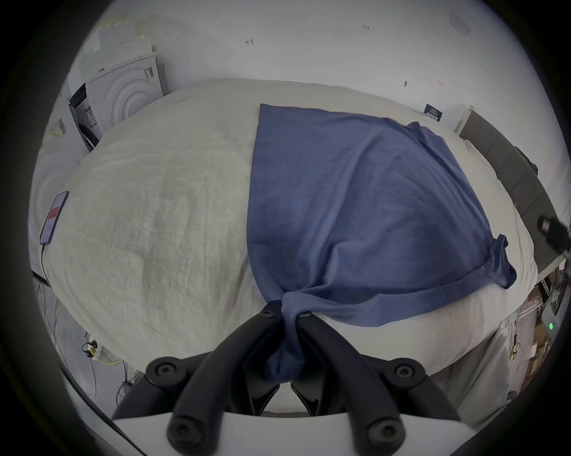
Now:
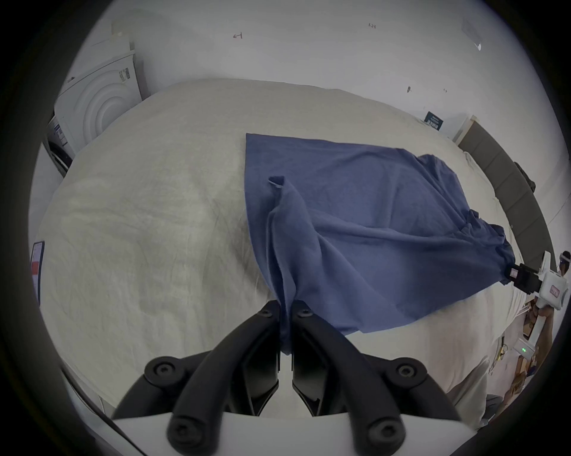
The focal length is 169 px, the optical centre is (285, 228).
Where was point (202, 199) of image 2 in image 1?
[225, 136]
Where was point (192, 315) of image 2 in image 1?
[204, 195]
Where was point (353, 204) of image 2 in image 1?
[342, 141]
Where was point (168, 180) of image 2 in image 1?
[198, 129]
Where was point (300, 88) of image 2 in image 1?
[306, 84]
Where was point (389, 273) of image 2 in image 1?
[375, 181]
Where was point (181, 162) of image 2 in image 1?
[209, 121]
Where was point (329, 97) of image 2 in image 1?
[331, 90]
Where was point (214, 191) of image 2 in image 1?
[234, 132]
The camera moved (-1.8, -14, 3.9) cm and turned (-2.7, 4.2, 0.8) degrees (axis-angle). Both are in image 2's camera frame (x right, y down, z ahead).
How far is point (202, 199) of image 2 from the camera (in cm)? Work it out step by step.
Match in image 1: (225, 136)
Lens distortion: too large to triangulate
Depth: about 21.1 cm
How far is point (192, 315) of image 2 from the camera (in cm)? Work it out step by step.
Match in image 1: (204, 195)
Lens distortion: too large to triangulate
Depth: about 14.4 cm
